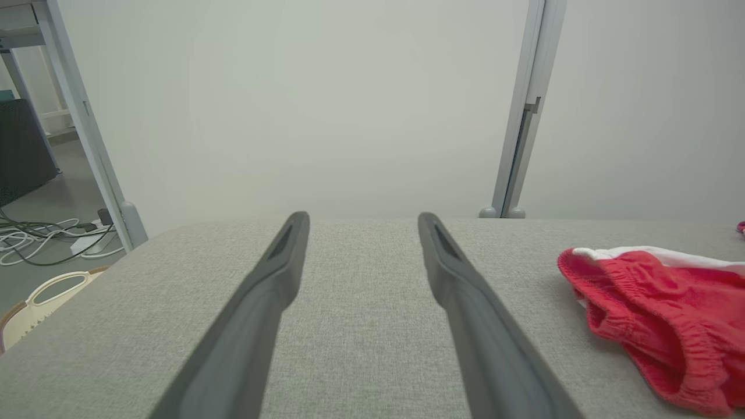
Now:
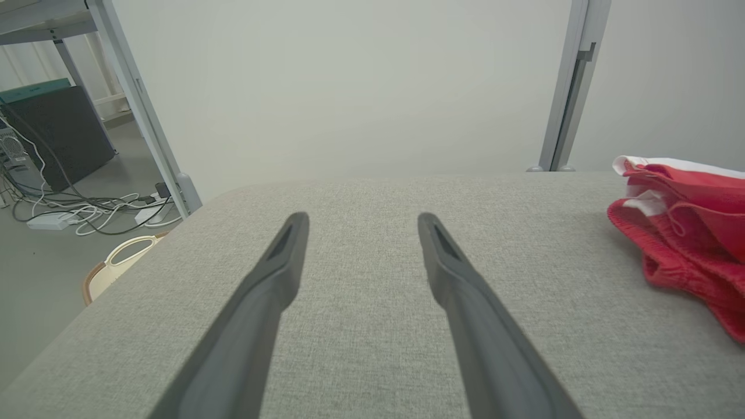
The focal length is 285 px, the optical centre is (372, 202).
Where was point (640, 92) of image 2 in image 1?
[581, 142]
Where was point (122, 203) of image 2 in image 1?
[58, 230]
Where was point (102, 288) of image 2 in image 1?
[20, 333]
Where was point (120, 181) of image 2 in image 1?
[60, 204]
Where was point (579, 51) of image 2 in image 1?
[526, 104]
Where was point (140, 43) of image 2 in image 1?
[90, 65]
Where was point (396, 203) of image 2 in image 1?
[346, 252]
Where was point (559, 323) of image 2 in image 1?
hidden
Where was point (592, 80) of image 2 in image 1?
[538, 130]
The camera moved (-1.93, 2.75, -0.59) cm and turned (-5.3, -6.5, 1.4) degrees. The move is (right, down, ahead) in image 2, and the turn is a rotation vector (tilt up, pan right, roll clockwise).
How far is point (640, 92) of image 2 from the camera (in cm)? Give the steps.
Match in image 1: (581, 142)
Lens distortion: too large to triangulate
Depth by eye ≈ 56.2 cm
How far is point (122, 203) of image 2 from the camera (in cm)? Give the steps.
Match in image 1: (58, 230)
Lens distortion: too large to triangulate
Depth by eye ≈ 117.5 cm
